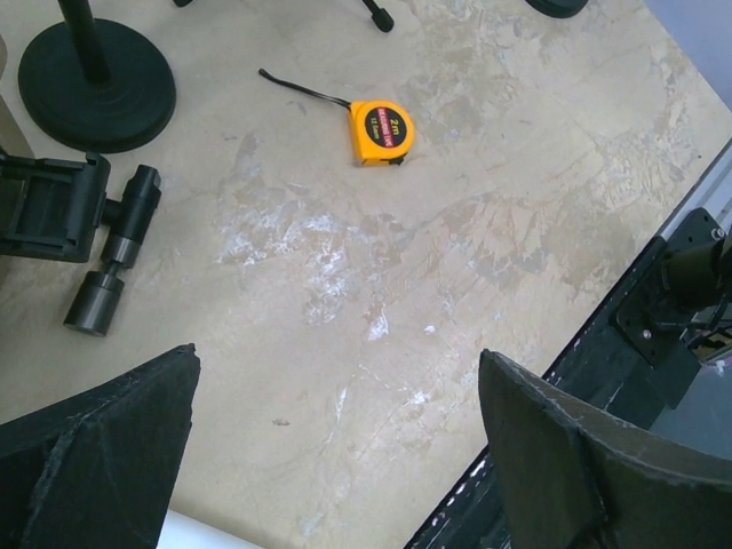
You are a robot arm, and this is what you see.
Please report the distance between the lens and the spot at pixel x=402, y=396. Report lengths in centimeters. Digits only. -> 41.2
Please report the distance between the lens and the spot at pixel x=557, y=177. Report lengths in centimeters. Digits only. -> 51.5
Please report the distance between the lens and the spot at pixel x=430, y=185. Report lengths in centimeters. Digits only. -> 46.4
